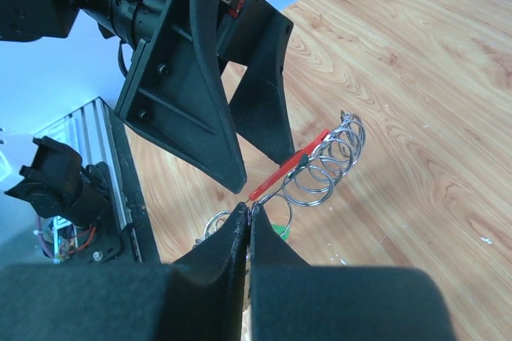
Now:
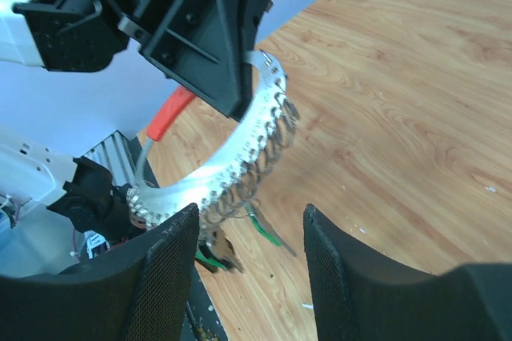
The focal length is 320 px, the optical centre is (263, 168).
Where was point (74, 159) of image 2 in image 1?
[34, 140]
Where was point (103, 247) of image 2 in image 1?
[69, 230]
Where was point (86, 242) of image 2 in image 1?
[52, 220]
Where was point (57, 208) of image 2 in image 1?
[16, 193]
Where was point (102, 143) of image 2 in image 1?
[81, 108]
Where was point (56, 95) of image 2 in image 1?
[30, 51]
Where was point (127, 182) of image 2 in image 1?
[103, 159]
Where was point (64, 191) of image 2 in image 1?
[22, 177]
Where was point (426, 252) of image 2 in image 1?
hidden
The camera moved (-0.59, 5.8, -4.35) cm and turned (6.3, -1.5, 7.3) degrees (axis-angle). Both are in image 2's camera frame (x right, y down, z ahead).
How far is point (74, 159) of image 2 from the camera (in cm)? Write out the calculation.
In image 1: (34, 140)
Lens distortion: small
With the camera's turn undone = (34, 140) rotated by (-6.3, 1.5, -7.3) degrees = (47, 204)
Shift in y = 204 - 159 = 45 px
Pixels from centre = 204 - 168 = 36 px
Depth = (focal length * move down - pixels from centre * move ahead) / shift = (320 * 5.8 - 36 * (-4.35)) / 45 = (1856 - (-156.6)) / 45 = 2012.6 / 45 = 44.7 cm
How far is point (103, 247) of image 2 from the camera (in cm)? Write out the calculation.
In image 1: (69, 230)
Lens distortion: small
With the camera's turn undone = (69, 230) rotated by (-6.3, 1.5, -7.3) degrees = (86, 290)
Shift in y = 290 - 247 = 43 px
Pixels from centre = 290 - 168 = 122 px
Depth = (focal length * move down - pixels from centre * move ahead) / shift = (320 * 5.8 - 122 * (-4.35)) / 43 = (1856 - (-530.7)) / 43 = 2386.7 / 43 = 55.5 cm
